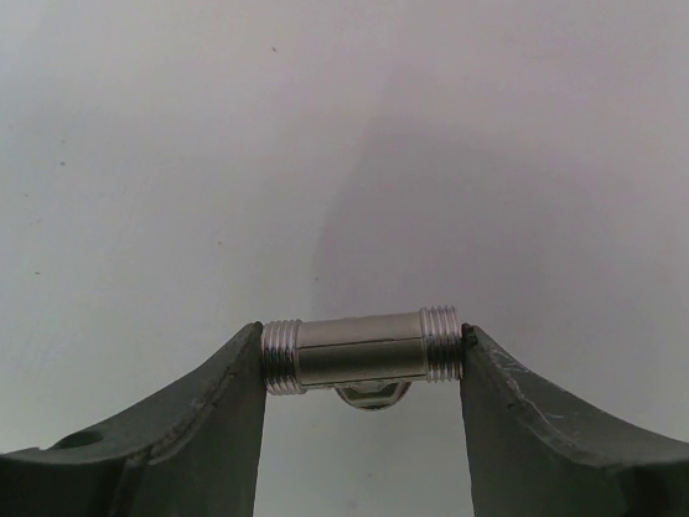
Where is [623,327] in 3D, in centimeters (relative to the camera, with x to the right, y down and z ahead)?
(9.3, 2.3, 17.2)

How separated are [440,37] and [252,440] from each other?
0.168m

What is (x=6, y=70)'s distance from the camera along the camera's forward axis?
228 mm

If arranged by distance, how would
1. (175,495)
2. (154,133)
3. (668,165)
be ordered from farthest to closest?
1. (154,133)
2. (668,165)
3. (175,495)

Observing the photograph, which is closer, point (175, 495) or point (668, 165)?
point (175, 495)

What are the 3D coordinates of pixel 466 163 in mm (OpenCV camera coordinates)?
(45, -35, 194)

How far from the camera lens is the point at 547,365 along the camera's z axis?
17.1 cm

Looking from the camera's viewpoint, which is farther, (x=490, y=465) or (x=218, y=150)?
(x=218, y=150)

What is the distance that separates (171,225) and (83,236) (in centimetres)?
3.4

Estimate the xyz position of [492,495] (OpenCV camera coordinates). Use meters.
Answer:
(0.030, 0.047, 0.103)

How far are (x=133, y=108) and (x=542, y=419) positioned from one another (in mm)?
196

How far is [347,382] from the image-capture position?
0.138 metres

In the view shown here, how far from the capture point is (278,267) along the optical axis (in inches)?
7.51

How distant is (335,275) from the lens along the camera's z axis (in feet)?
0.616

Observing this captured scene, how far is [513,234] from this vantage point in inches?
7.27

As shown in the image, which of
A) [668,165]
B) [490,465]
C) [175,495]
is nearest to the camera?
[175,495]

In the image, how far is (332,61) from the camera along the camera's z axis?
21.3 cm

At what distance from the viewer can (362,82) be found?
0.209 meters

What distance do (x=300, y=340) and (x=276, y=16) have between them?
14.8cm

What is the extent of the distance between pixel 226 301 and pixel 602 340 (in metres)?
0.129

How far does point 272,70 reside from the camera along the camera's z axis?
0.215 m

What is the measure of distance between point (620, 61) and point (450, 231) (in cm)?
9.5
